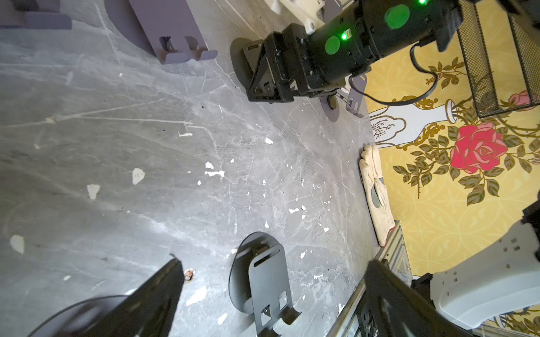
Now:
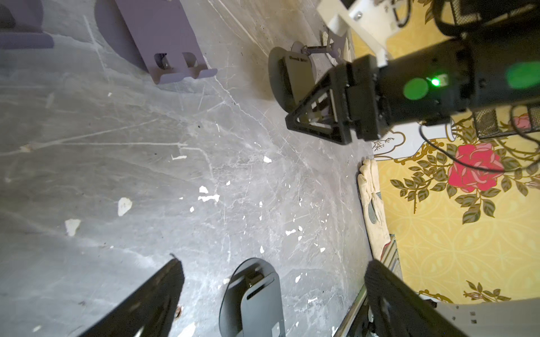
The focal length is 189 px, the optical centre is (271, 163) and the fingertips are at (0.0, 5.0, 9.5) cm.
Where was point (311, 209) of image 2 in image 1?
[313, 190]
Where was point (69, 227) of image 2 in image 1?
[91, 191]
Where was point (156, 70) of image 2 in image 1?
[161, 51]
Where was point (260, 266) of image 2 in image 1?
[266, 240]
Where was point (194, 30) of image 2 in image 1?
[195, 18]
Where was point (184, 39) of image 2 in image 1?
[186, 23]
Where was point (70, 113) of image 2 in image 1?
[87, 90]
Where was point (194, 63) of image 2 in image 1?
[196, 47]
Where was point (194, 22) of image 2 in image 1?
[195, 11]
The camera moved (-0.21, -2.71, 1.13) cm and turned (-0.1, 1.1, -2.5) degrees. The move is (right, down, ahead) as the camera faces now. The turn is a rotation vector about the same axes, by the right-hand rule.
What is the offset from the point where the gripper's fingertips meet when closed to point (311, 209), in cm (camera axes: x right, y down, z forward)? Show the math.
Match in image 1: (313, 190)
Lens distortion: small, but non-square pixels can throw off triangulation
Depth by eye ≈ 33.0 cm
Right of the camera ≈ 7.1 cm
Down from the camera ≈ 7.4 cm
From the fingertips = (right, down, depth) - fingertips = (7.1, 7.4, 33.0) - (0.0, 5.0, 9.5) = (7.1, 2.4, 23.5) cm
Between the fingers? no
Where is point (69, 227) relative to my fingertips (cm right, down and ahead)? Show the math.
Match in image 1: (91, 191)
Lens distortion: small
With the camera's turn undone = (91, 191) rotated by (0.1, -1.1, 2.5) degrees = (83, 183)
Parallax in y = 183 - 227 = -44 px
Pixels from centre = 183 - 163 = 20 px
Depth = (focal length · move down - pixels from centre · move ahead) / parallax = (189 · (-2.71) - 20 · 1.13) / (-44) = (-512.19 - 22.6) / (-44) = -534.79 / (-44) = 12.2 cm
Right of the camera ≈ -13.0 cm
Down from the camera ≈ 3.9 cm
From the fingertips = (right, down, depth) - fingertips = (-13.0, 3.9, 12.2) - (0.0, 5.0, 9.5) = (-13.0, -1.1, 2.7) cm
Between the fingers? no
